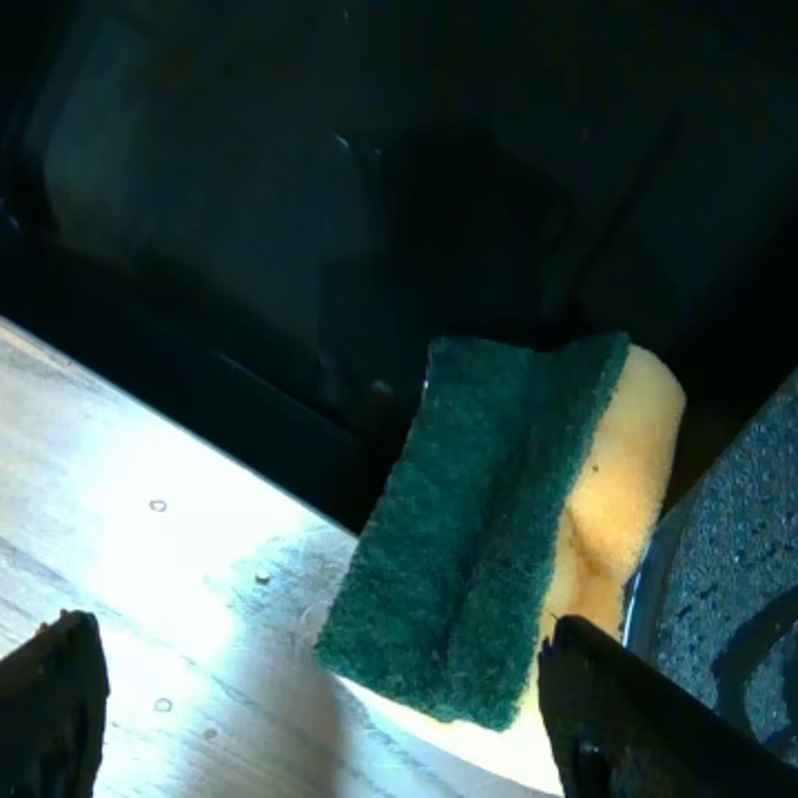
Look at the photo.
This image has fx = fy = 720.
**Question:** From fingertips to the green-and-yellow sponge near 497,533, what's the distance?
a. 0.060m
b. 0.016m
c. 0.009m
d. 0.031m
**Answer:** a. 0.060m

